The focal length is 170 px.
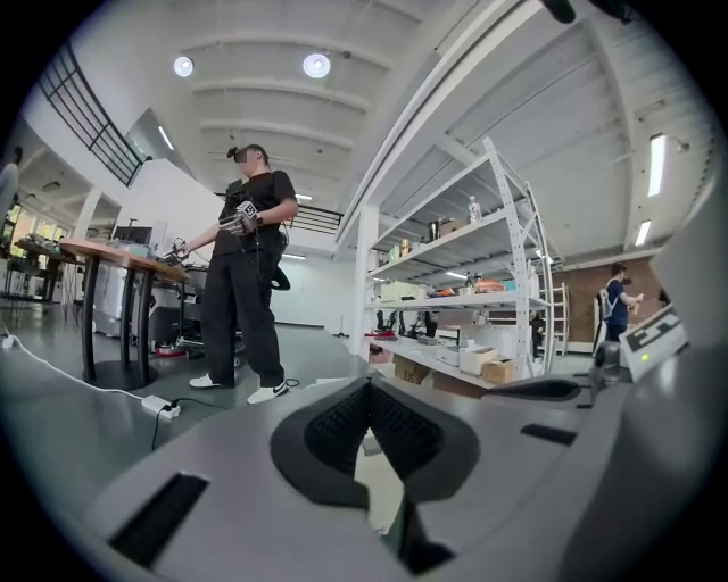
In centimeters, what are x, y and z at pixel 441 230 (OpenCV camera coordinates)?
(55.7, -45.3, 115.2)

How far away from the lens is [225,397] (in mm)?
789

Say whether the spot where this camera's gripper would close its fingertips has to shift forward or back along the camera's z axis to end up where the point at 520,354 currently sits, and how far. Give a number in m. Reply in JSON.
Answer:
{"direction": "forward", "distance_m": 0.457}

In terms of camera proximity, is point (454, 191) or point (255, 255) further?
point (454, 191)

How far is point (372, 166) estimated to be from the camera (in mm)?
2079

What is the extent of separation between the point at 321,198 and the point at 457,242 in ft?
23.04

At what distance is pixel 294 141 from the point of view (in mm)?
4033

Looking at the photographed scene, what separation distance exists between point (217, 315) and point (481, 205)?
216.1 centimetres

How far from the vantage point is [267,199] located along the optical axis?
1.01 meters

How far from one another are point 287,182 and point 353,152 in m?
4.77

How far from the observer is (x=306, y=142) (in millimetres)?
4115

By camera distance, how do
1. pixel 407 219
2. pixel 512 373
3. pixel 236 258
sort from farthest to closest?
pixel 407 219
pixel 236 258
pixel 512 373

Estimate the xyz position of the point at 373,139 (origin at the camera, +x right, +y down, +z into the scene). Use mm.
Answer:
(199, -3794, 3411)

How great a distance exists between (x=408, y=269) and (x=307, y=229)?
361.7 cm

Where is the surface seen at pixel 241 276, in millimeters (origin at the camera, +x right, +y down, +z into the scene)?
(-774, -96, 935)

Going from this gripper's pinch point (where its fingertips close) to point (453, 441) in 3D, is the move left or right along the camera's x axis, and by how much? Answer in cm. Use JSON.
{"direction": "right", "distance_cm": 2.6}

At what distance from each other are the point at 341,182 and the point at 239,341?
5.90 meters

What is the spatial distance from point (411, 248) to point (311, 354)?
1.78 meters

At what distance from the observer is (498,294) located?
0.70m

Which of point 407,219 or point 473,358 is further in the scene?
point 407,219

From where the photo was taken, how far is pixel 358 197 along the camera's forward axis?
2737mm

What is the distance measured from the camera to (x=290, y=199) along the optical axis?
40.56 inches

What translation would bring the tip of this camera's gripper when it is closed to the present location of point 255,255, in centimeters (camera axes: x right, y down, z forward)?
(-70.4, -28.7, 85.3)

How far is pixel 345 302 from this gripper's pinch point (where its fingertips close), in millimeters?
5547

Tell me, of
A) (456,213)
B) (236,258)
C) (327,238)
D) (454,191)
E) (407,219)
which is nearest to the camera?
(236,258)

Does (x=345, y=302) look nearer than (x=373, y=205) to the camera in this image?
No

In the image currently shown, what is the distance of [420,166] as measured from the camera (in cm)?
192.9
